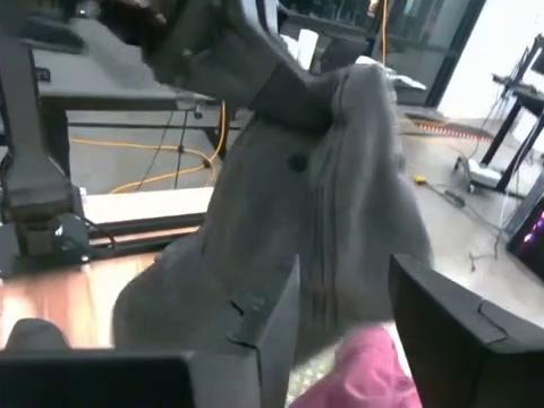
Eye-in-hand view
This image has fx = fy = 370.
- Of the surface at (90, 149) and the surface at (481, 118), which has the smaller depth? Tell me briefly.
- The surface at (90, 149).
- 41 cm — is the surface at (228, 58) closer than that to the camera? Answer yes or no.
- Yes
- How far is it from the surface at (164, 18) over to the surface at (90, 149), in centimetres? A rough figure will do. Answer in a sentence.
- My estimate is 267 cm.
